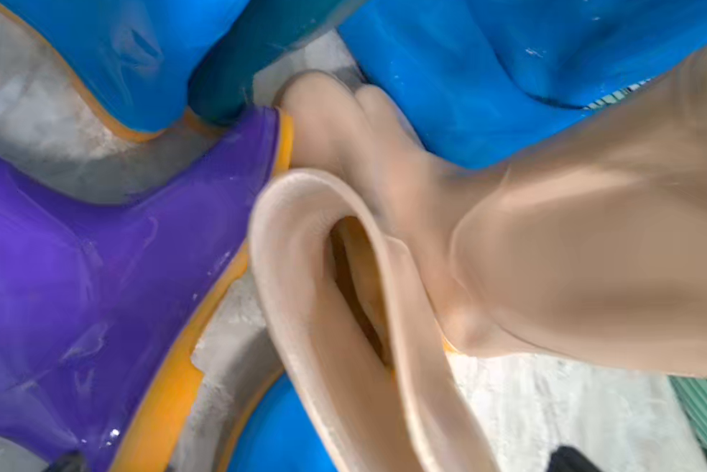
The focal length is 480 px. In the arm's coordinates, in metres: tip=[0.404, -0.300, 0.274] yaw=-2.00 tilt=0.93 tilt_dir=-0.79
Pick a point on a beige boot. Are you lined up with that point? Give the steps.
Beige boot: at (603, 250)
Spot straight below the gripper: (158, 420)
Error right in the picture ≈ 0.213 m
Error up in the picture ≈ 0.083 m
Picture right, in the arm's axes = (cos(yaw), sin(yaw)) = (cos(-2.00), sin(-2.00)) = (-0.416, -0.909)
Picture up, in the arm's axes = (-sin(yaw), cos(yaw)) = (0.909, -0.416)
Move = error right × picture right + error up × picture up = 0.213 × (-0.416, -0.909) + 0.083 × (0.909, -0.416) = (-0.013, -0.228) m
Target = tip + move = (0.404, -0.300) + (-0.013, -0.228) = (0.391, -0.528) m
Distance to move = √((-0.013)² + (-0.228)²) = 0.228 m
Lined up (within 0.02 m)? 0.228 ≥ 0.02, so no
